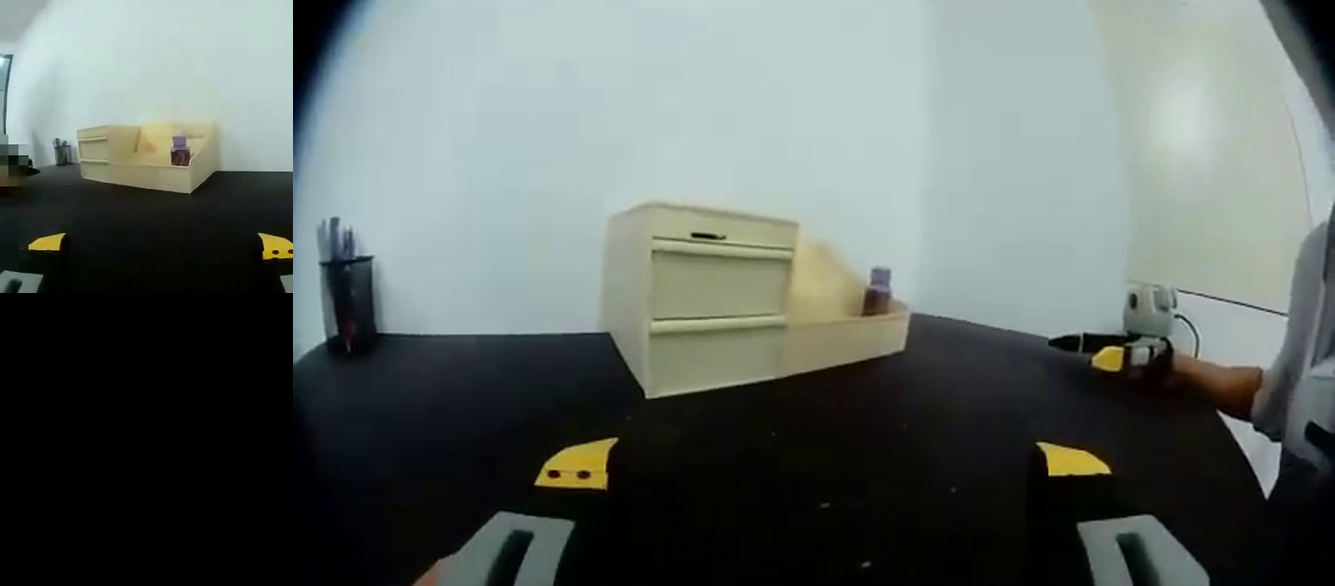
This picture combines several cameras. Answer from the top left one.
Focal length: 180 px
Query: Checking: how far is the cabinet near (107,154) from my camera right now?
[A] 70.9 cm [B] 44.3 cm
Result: [B]
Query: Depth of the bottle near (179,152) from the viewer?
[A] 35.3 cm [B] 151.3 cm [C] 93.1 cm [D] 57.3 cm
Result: [A]
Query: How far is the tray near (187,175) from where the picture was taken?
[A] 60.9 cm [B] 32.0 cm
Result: [B]
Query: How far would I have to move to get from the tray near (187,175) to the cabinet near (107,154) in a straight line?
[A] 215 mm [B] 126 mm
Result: [A]
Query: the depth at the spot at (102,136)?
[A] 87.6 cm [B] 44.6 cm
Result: [B]
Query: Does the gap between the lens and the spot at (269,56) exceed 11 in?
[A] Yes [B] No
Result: [A]
